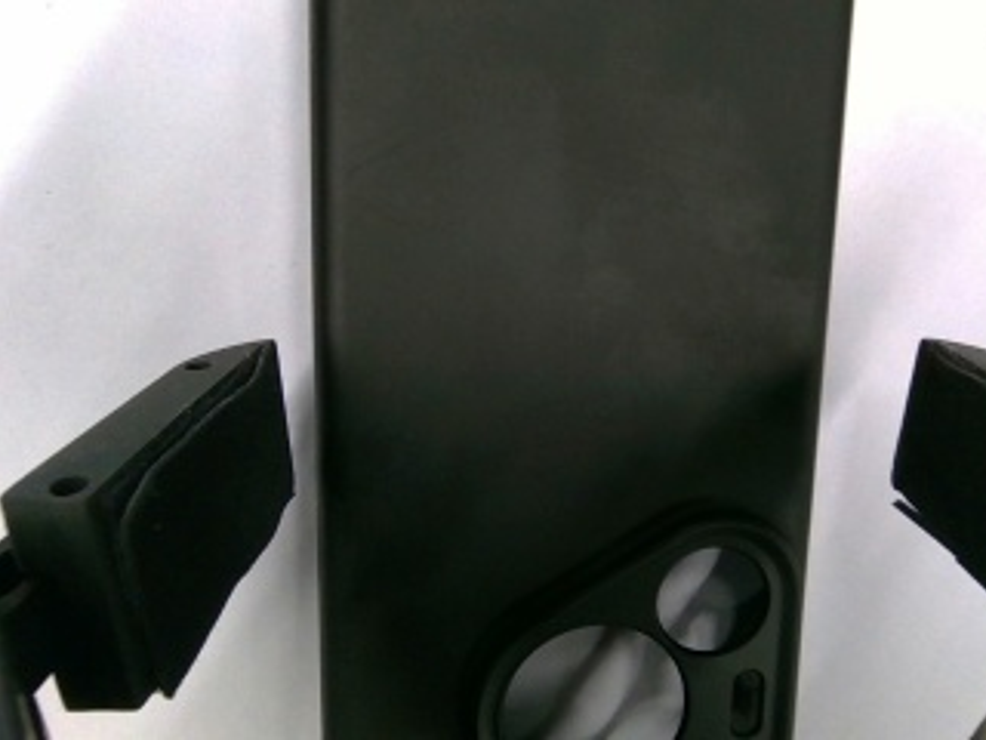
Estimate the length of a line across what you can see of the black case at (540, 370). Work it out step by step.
True size ≈ 7.6 cm
Endpoints: (318, 370), (818, 370)
Size in pixels = 818 - 318 = 500 px
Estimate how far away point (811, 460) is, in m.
0.112
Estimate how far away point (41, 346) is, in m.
0.099
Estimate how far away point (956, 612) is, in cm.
12.7
